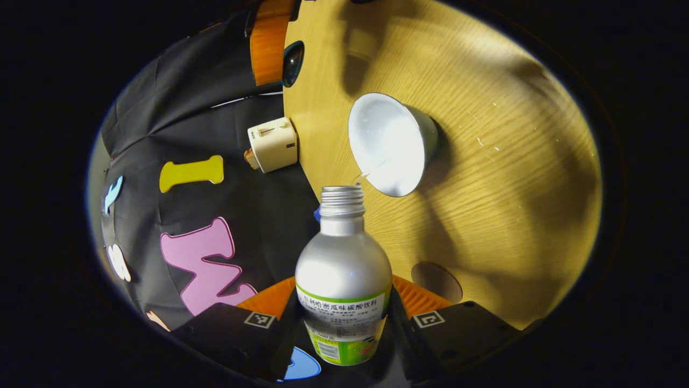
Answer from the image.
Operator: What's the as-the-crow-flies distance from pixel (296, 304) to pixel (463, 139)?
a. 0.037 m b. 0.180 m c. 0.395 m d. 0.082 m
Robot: b
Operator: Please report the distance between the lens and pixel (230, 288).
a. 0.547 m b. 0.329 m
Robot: b
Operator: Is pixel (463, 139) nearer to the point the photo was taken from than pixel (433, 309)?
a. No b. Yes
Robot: a
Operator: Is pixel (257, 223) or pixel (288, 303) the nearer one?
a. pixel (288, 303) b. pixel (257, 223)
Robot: a
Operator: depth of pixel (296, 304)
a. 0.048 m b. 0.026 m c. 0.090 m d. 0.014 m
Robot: c
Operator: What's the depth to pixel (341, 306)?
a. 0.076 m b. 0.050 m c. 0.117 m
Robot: a
